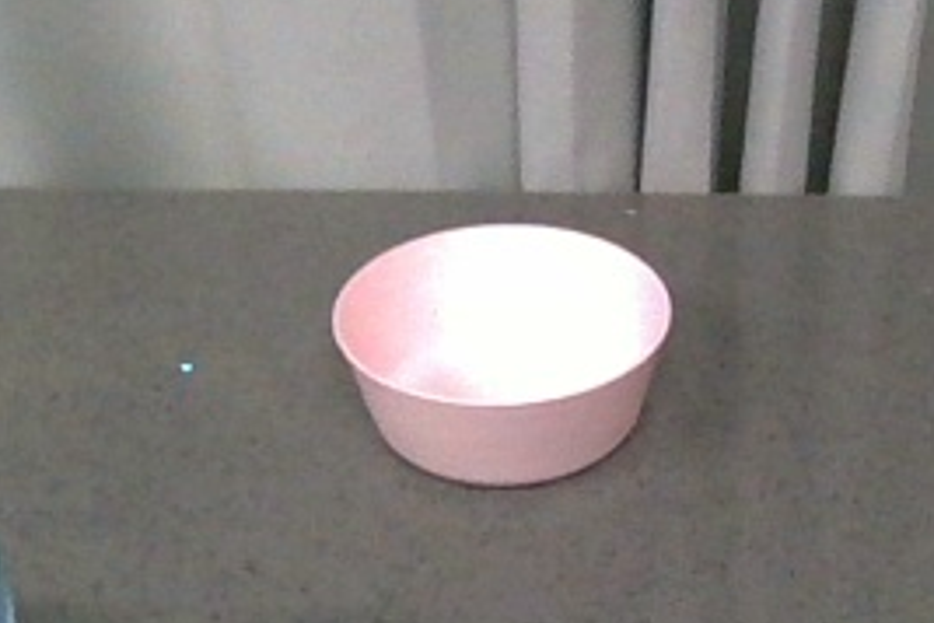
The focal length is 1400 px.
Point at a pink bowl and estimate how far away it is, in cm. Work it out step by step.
Location: (498, 348)
Edge pixels: (344, 355), (659, 355)
Size in the image = 659 - 344 = 315 px
Actual size ≈ 11.2 cm
Depth = focal length * actual size / size in the image = 1400 * 11.2 / 315 = 49.8 cm
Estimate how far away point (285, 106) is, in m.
0.667
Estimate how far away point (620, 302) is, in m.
0.528
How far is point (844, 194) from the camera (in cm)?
68.1
